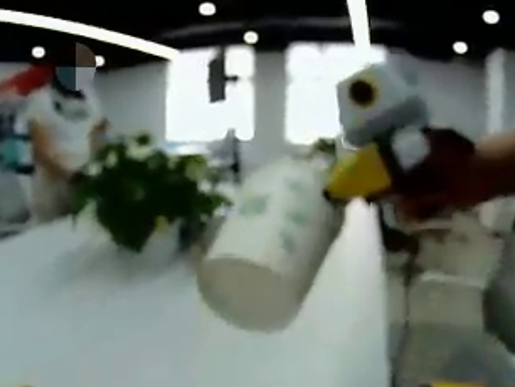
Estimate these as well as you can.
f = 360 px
Tell me how wide the potted plant at pixel (x=142, y=190) is. [cm] Tell me briefly. Answer: Something like 34.9 centimeters.
Give me the range from the camera to the potted plant at pixel (x=142, y=190). [cm] Answer in a sentence. Answer: It's roughly 76.5 centimeters from the lens.
